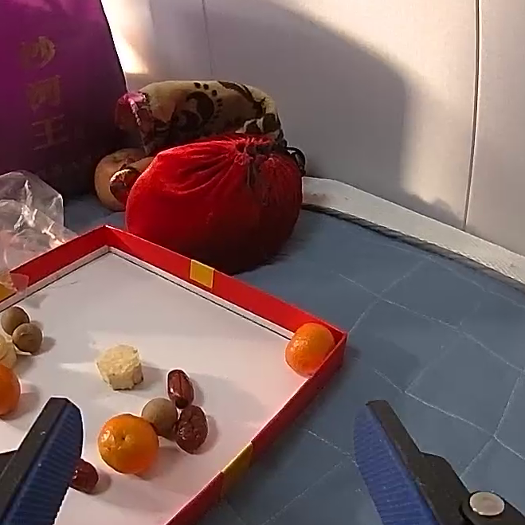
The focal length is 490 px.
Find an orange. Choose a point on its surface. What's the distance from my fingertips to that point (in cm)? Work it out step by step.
Where the fingertips would meet: at (216, 413), depth: about 12.9 cm
Orange: at (129, 440), depth: about 25.5 cm
Forward = object depth - fingertip depth = 25.5 - 12.9 = 12.6 cm
Right of the fingertips: about -4.7 cm
Down from the fingertips: about 5.2 cm
Straight-line distance = sqrt(forward^2 + right^2 + down^2) = sqrt(12.6^2 + (-4.7)^2 + 5.2^2) = 14.4 cm
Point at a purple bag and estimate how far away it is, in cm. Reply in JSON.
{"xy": [23, 81], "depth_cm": 49.6}
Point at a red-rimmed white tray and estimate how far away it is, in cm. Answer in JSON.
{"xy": [103, 289], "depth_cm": 41.6}
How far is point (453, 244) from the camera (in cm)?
42.7
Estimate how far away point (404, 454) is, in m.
0.090
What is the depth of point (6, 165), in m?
0.539
